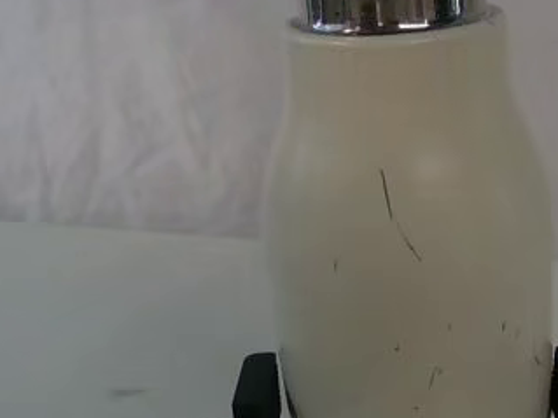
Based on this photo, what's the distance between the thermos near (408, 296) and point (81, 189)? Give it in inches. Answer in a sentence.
Point (81, 189) lies at a distance from the thermos near (408, 296) of about 21 inches.
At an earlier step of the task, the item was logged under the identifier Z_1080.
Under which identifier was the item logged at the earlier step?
The item was logged under the identifier Z_1080.
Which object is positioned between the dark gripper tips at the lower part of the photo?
The thermos is positioned between the dark gripper tips.
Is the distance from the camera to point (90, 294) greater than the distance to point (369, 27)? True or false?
True.
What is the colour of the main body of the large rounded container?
The main body of the container is cream.
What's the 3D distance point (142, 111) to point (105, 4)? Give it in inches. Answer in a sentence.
Taking depth into account, point (142, 111) and point (105, 4) are 3 inches apart.
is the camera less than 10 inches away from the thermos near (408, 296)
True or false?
True.
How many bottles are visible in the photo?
There is one bottle visible in the photo.
